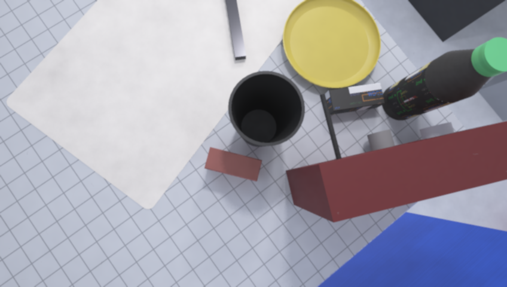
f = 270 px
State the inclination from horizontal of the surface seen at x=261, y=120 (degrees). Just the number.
0
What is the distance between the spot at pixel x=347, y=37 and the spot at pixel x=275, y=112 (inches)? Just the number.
6.0
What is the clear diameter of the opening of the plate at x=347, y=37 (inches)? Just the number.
5.1
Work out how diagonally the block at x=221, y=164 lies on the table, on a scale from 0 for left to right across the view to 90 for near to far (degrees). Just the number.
14
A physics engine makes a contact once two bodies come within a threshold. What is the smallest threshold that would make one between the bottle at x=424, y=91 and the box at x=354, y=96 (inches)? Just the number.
0.3
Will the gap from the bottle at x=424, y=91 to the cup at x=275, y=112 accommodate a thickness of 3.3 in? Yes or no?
Yes
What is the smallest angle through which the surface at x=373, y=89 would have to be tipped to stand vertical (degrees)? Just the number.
90
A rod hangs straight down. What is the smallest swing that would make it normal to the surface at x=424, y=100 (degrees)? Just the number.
90
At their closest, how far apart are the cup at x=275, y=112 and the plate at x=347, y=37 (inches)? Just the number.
2.3
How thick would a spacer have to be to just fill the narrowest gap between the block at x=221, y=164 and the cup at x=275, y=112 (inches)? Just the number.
0.5
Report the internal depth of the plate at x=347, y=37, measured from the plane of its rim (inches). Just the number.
0.4
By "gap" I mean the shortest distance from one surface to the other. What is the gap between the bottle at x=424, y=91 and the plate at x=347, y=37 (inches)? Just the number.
1.3
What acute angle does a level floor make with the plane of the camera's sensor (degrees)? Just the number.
8
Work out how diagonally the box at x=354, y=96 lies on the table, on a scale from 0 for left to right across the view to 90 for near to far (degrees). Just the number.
9
